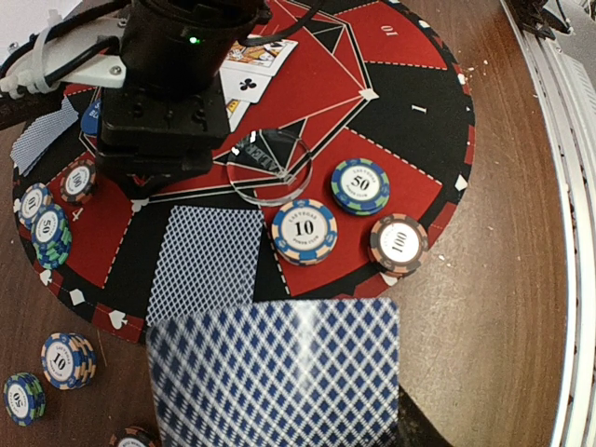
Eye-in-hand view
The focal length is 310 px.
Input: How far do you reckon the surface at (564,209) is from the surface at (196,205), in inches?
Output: 12.3 inches
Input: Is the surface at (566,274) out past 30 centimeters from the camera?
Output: no
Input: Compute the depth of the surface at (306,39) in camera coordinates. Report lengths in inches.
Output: 10.8 inches
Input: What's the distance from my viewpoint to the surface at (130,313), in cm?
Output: 18.5 centimeters
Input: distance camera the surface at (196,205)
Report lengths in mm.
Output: 212 millimeters
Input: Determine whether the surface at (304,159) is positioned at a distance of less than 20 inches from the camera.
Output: yes
